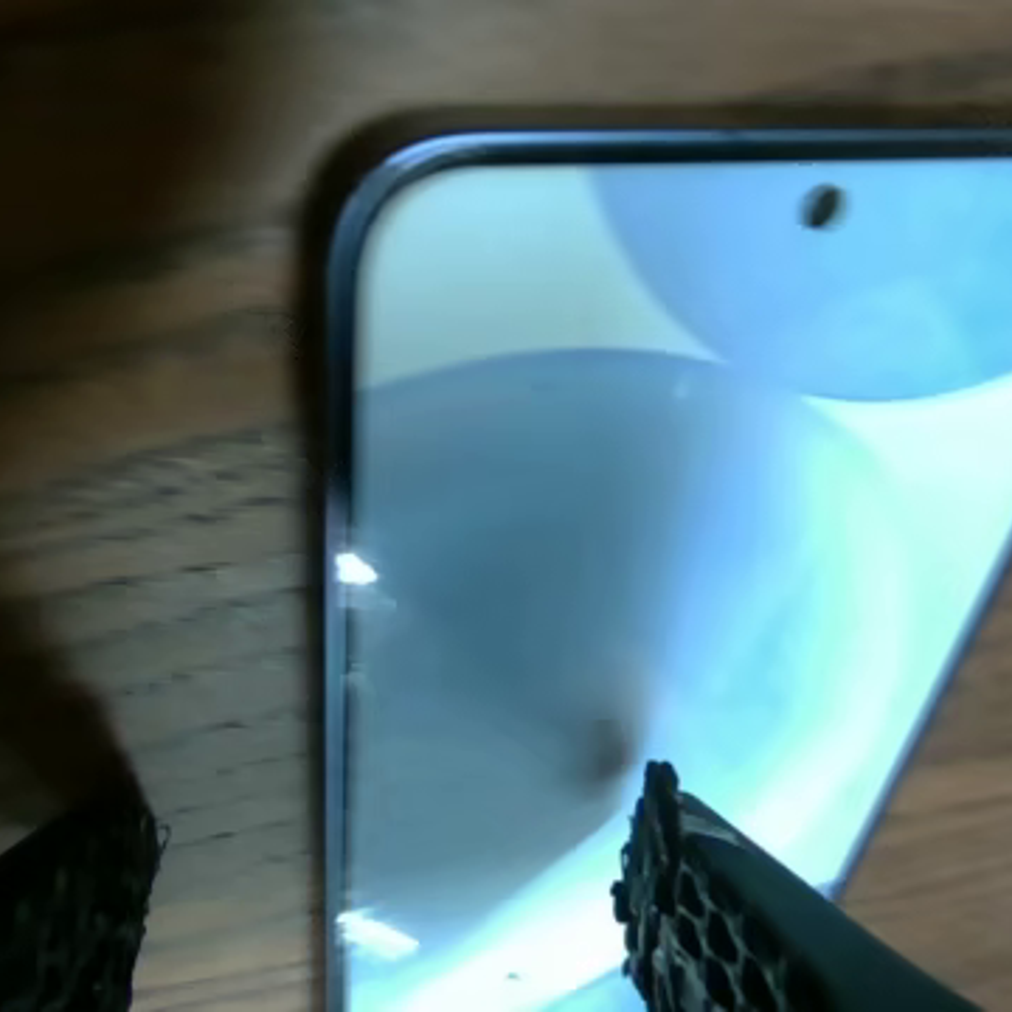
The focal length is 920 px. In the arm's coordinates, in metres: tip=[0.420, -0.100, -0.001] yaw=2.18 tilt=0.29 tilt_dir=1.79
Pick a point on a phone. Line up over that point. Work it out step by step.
Phone: pixel (723, 349)
Going straight down, the gripper lands at: (381, 804)
Error right in the picture ~ 0.028 m
Error up in the picture ~ 0.050 m
Picture right, in the arm's axes = (cos(yaw), sin(yaw)) = (cos(2.18), sin(2.18)) = (-0.572, 0.820)
Picture up, in the arm's axes = (-sin(yaw), cos(yaw)) = (-0.820, -0.572)
Move = error right * picture right + error up * picture up = 0.028 * (-0.572, 0.820) + 0.050 * (-0.820, -0.572) = (-0.057, -0.006) m
Target = tip + move = (0.420, -0.100) + (-0.057, -0.006) = (0.363, -0.106) m
Distance to move = sqrt((-0.057)**2 + (-0.006)**2) = 0.057 m
Lined up before the move (within 0.02 m)? 0.057 >= 0.02, so no
